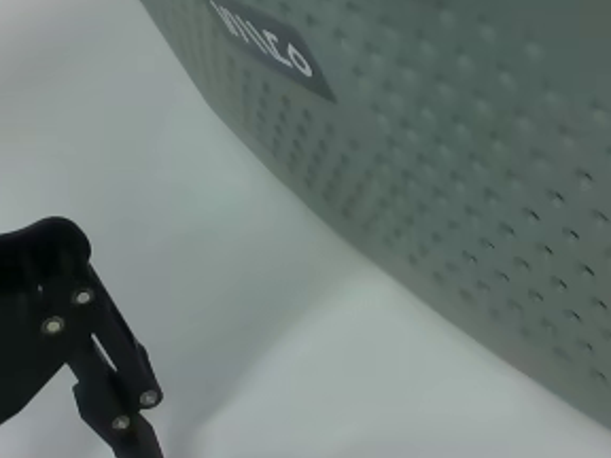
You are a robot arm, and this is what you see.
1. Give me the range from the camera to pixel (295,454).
34.8 centimetres.
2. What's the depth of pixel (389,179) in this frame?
29.5 centimetres.
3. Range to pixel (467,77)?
22.1 centimetres.
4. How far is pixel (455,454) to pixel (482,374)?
2.4 centimetres.
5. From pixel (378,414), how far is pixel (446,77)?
14.0 centimetres.
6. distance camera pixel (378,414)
34.5 centimetres.
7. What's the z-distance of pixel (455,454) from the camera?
32.6 centimetres.
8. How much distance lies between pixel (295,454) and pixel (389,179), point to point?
9.2 centimetres.
